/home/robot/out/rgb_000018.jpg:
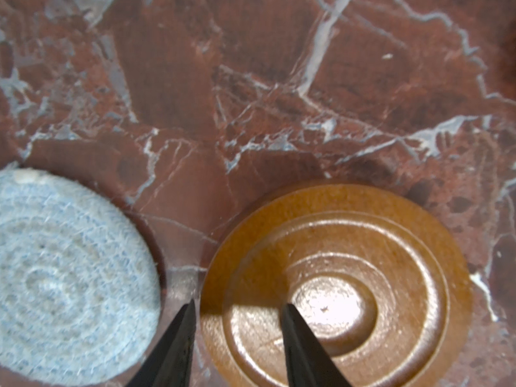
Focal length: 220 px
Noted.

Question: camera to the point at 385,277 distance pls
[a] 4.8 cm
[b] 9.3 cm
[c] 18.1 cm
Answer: b

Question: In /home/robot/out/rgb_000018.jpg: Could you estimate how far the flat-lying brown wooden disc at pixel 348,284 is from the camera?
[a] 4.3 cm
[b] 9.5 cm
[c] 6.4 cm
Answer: b

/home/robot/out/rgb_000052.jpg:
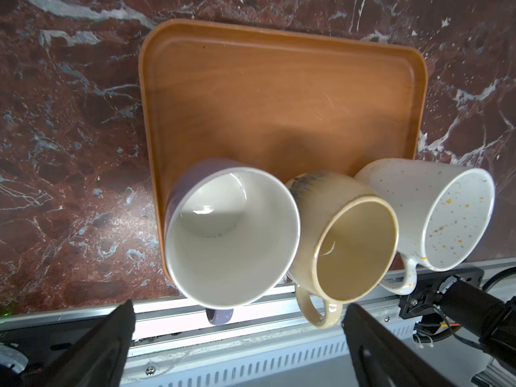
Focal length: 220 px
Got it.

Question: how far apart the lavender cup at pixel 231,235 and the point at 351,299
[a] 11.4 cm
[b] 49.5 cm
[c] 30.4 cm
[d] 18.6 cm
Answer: a

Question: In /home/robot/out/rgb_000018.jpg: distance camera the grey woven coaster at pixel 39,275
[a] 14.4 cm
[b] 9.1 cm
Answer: b

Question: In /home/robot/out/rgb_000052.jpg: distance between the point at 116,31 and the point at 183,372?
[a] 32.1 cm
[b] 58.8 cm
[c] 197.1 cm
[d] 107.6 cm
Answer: a

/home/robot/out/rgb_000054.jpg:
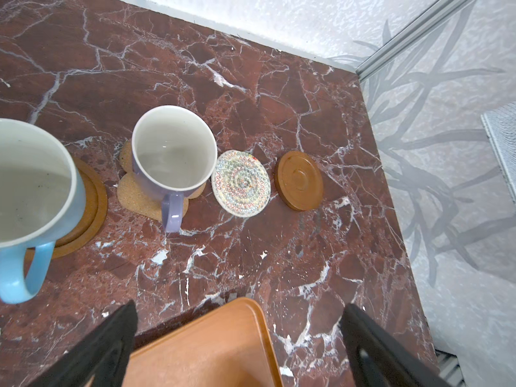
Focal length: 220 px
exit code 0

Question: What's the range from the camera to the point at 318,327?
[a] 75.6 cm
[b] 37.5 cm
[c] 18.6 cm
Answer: b

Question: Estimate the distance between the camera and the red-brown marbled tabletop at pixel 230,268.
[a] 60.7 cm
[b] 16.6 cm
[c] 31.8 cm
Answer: c

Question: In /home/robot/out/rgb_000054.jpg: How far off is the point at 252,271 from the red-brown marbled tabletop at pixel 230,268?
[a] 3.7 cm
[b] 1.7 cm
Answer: a

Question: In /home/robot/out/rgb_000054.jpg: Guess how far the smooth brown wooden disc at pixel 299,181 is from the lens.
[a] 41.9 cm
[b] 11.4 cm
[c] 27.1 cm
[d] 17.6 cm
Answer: a

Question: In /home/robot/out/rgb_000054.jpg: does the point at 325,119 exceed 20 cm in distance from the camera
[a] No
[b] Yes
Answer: b

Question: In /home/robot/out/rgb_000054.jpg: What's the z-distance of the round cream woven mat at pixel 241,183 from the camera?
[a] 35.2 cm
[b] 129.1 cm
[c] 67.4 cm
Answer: a

